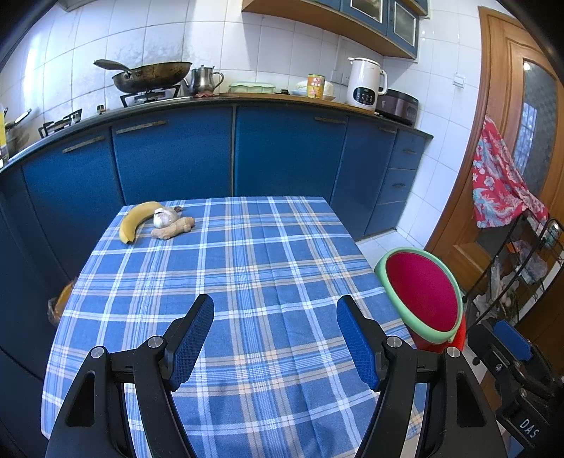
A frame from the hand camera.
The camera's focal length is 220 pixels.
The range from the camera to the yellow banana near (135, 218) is 398 mm.
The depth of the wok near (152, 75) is 479 mm.
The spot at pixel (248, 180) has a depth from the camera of 744 mm.
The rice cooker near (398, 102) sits 979 mm from the camera.
